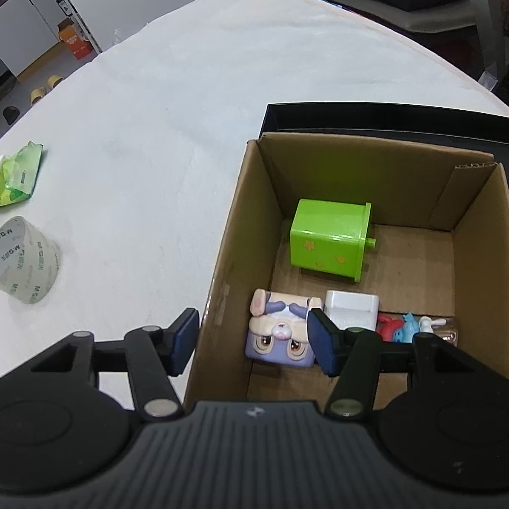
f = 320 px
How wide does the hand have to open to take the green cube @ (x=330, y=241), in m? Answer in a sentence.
To fit around the green cube @ (x=330, y=241), the fingers should spread 0.057 metres.
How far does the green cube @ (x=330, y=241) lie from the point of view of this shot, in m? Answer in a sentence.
The range from the camera to the green cube @ (x=330, y=241) is 0.188 metres.
